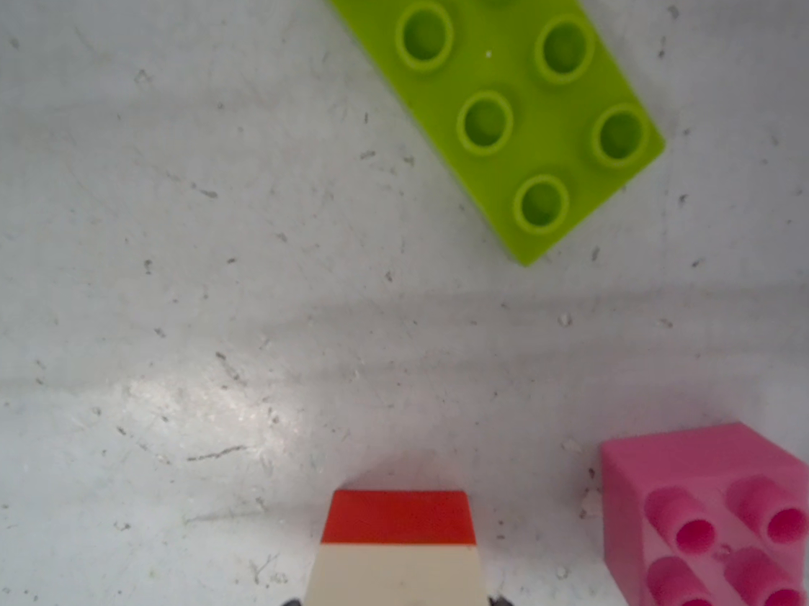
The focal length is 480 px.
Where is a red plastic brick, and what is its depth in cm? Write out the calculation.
Pixel: (371, 515)
Opposite edges: (328, 516), (471, 518)
Size in the image = √((471 − 328)² + (518 − 516)²) = 143 px
Physical size ≈ 2.8 cm
Depth = focal length × physical size / size in the image = 480 × 2.8 / 143 = 9.4 cm
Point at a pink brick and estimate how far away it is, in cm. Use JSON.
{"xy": [707, 494], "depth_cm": 8.1}
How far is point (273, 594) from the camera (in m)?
0.108
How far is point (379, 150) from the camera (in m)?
0.085
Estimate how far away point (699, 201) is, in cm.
8.6
